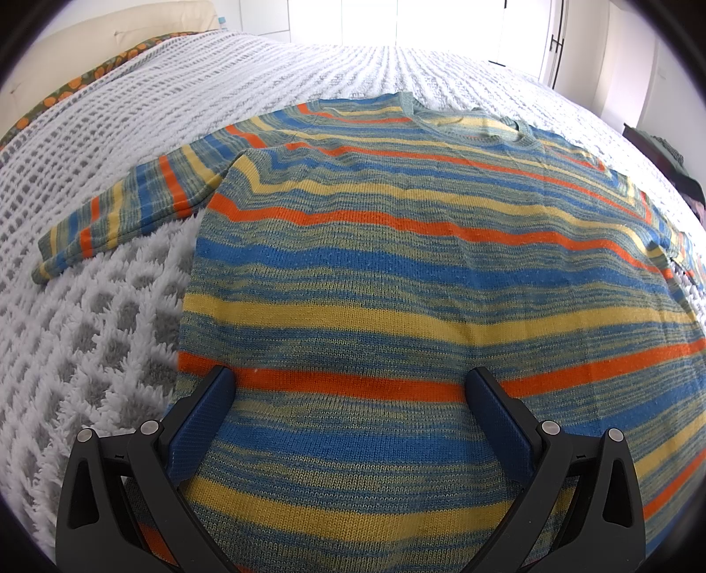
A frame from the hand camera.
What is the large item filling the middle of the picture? A striped long-sleeved knit top
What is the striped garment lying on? The striped garment is lying on a fluffy, pale grey textured blanket.
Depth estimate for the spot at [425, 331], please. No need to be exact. Along the camera's viewing axis, the spot at [425, 331] is 9 centimetres out.
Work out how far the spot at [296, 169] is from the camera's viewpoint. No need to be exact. The spot at [296, 169] has a depth from the camera of 16 centimetres.
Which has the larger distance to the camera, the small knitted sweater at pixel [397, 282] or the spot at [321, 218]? When the small knitted sweater at pixel [397, 282] and the spot at [321, 218] are compared by camera distance, the farther is the spot at [321, 218].
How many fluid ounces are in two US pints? 32 fluid ounces
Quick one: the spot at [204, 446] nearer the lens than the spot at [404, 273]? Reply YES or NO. YES
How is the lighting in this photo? The scene is brightly lit, with the white area at the top looking washed out.
